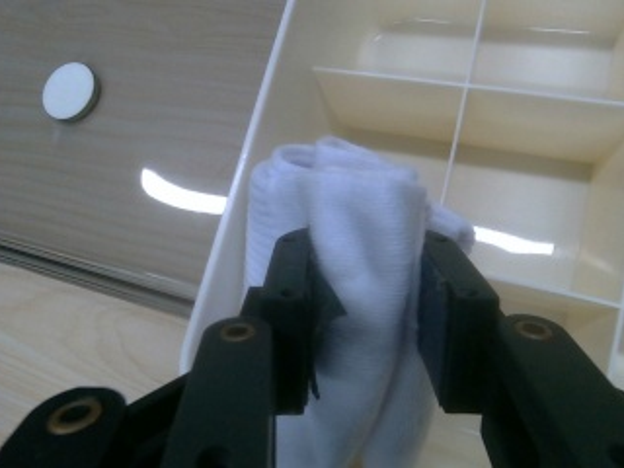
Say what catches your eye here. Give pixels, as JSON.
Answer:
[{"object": "folded white cloth", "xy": [353, 283]}]

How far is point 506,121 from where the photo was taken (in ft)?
0.52

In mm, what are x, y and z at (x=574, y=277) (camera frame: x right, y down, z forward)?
(105, 18, 167)

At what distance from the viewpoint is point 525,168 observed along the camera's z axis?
0.18m

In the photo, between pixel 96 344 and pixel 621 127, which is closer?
pixel 621 127

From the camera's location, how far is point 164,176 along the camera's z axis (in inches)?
8.90

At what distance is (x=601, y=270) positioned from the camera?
141mm

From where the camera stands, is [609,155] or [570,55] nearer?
[609,155]

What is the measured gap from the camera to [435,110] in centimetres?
16.5

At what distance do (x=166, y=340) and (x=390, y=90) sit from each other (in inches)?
6.13

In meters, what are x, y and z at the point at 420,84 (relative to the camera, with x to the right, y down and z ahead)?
(0.039, -0.054, 0.152)

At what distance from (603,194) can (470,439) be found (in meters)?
0.11

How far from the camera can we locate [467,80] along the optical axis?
0.612 ft

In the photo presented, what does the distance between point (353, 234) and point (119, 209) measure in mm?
182

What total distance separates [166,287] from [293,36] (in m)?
0.13

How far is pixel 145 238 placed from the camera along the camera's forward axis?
22.3cm

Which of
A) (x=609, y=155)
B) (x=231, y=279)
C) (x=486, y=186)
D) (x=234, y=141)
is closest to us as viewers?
(x=231, y=279)

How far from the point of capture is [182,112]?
0.755 feet
